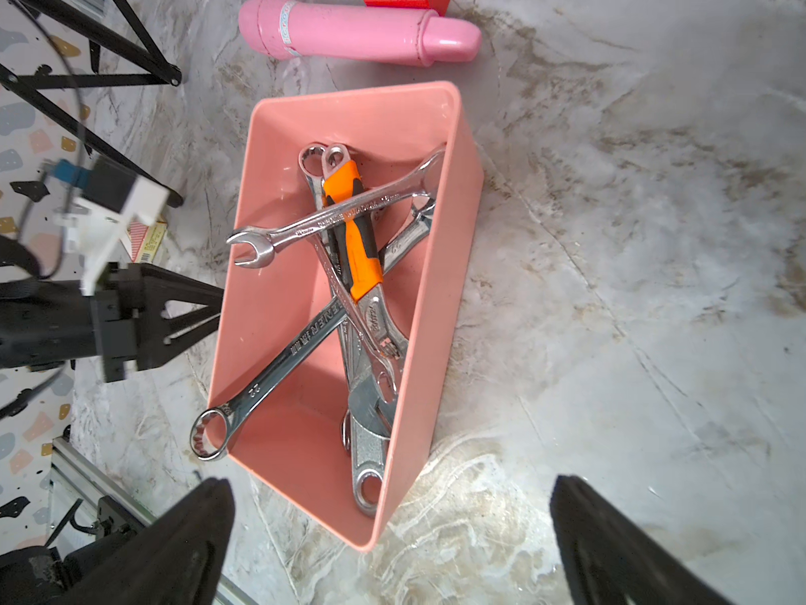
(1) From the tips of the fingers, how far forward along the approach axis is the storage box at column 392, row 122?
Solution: 17.3 centimetres.
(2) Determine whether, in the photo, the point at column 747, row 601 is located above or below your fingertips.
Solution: Below.
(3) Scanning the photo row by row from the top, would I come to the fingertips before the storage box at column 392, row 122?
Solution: No.
